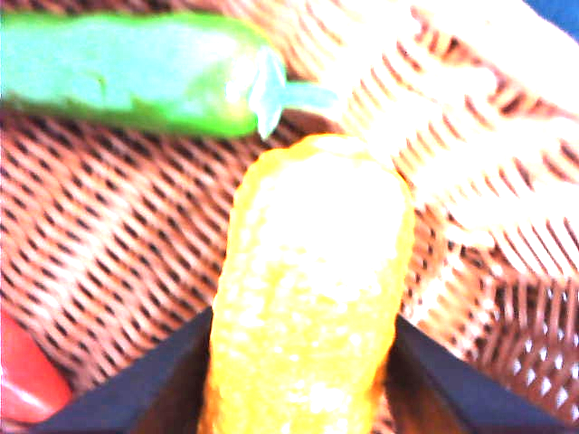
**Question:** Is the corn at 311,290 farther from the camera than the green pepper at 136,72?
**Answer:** no

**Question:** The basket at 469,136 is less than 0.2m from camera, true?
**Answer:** yes

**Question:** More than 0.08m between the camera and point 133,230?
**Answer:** yes

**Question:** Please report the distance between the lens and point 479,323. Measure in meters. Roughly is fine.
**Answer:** 0.14

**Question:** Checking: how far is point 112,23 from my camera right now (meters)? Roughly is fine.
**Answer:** 0.11

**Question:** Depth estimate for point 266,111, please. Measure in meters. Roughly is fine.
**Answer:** 0.11

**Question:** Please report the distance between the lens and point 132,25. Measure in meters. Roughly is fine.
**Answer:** 0.11

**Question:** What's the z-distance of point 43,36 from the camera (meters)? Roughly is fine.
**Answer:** 0.11

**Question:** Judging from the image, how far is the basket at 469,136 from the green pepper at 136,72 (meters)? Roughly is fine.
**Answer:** 0.08

